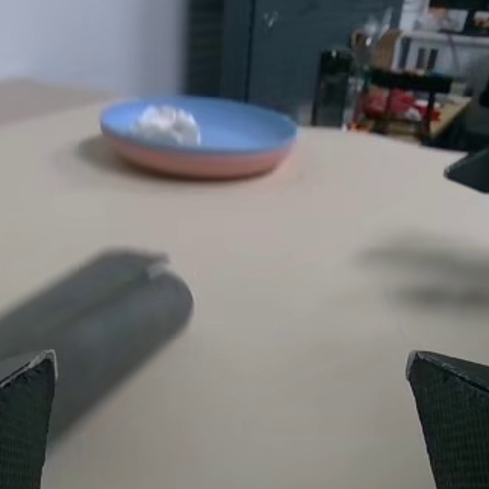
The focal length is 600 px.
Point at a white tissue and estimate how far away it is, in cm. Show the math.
Pixel: (164, 124)
Edge pixels: (136, 121), (199, 128)
Apparent size = √((199 - 136)² + (128 - 121)²) = 63 px
True size ≈ 5.6 cm
Depth = focal length · true size / apparent size = 600 · 5.6 / 63 = 53.3 cm
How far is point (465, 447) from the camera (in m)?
0.08
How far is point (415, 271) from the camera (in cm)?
37.6
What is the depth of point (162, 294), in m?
0.29
